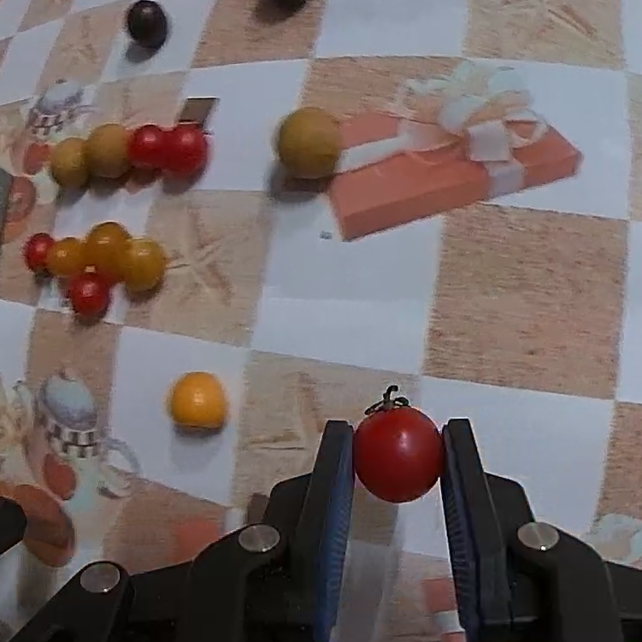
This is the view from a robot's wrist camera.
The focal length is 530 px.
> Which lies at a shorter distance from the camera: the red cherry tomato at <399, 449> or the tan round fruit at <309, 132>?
I'd say the red cherry tomato.
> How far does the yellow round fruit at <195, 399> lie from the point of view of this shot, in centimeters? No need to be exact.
18 centimeters or so.
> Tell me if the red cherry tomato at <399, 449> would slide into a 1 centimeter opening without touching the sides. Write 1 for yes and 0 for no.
0
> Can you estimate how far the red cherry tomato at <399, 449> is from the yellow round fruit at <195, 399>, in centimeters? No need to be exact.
approx 10 centimeters
